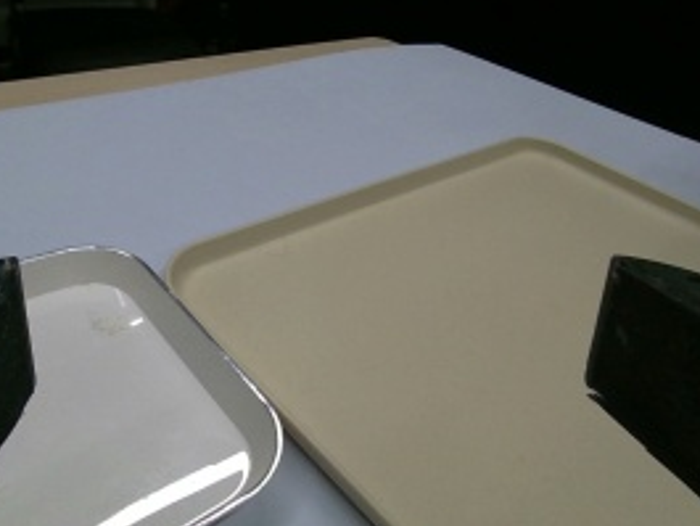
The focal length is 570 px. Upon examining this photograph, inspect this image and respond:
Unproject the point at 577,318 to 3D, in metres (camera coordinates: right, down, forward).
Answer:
(0.121, 0.030, 0.329)

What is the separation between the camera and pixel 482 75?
72.0 centimetres

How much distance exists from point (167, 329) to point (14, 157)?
0.591 ft

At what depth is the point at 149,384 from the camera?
0.719ft

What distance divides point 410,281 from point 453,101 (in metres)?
0.346

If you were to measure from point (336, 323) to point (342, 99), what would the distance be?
325 millimetres

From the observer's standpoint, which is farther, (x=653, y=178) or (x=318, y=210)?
(x=653, y=178)

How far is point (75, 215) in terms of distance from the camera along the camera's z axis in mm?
295

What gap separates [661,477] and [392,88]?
44.8 centimetres

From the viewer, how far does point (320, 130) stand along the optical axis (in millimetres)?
468

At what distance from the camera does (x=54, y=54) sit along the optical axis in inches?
40.54

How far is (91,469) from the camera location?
182mm

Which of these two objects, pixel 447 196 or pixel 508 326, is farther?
pixel 447 196

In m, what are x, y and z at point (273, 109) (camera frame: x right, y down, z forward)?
(-0.066, -0.131, 0.486)

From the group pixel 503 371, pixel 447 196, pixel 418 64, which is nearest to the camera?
pixel 503 371

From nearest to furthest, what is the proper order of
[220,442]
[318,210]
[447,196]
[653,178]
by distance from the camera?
1. [220,442]
2. [318,210]
3. [447,196]
4. [653,178]

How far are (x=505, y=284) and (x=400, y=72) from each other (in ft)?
1.276

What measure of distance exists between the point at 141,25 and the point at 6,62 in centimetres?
30.8

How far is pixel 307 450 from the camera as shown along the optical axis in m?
0.205

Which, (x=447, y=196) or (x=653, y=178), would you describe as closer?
(x=447, y=196)

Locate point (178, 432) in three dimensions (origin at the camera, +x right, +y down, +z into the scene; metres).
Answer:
(-0.064, 0.063, 0.205)

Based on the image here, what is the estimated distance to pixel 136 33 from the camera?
1.184 metres

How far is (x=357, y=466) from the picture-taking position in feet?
0.694
